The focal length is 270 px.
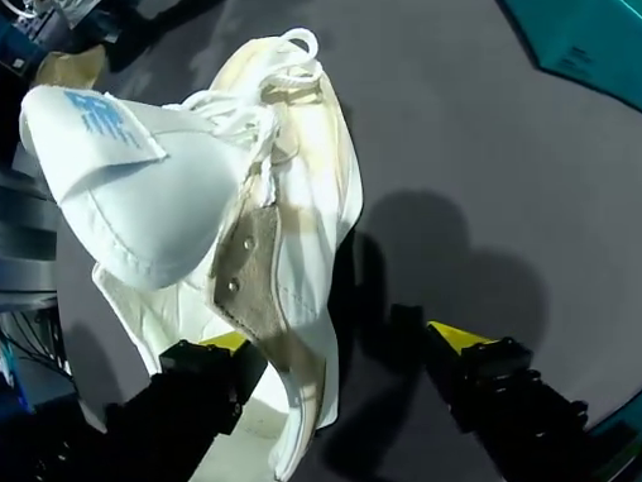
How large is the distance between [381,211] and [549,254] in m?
0.144

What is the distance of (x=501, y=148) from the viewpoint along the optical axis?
168 millimetres

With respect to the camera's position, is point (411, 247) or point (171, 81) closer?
point (411, 247)

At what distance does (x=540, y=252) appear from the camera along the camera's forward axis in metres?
0.157

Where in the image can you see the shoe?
(228, 218)

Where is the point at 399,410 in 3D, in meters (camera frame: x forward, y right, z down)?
(0.164, 0.055, 0.126)

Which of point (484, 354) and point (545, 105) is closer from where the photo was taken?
point (484, 354)

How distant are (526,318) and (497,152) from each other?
0.132 m

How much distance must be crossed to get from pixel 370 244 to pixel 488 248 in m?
0.087

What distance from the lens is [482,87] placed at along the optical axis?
0.174 m

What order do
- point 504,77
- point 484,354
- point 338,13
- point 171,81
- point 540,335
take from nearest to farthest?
point 484,354 < point 540,335 < point 504,77 < point 338,13 < point 171,81

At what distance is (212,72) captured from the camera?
21.5 centimetres

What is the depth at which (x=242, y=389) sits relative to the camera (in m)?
0.085

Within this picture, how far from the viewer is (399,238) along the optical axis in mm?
176

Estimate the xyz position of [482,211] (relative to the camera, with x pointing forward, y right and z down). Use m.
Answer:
(0.168, 0.116, -0.020)

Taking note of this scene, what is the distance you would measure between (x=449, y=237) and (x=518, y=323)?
0.090m

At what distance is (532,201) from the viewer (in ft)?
0.527

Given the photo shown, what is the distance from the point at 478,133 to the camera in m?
0.172
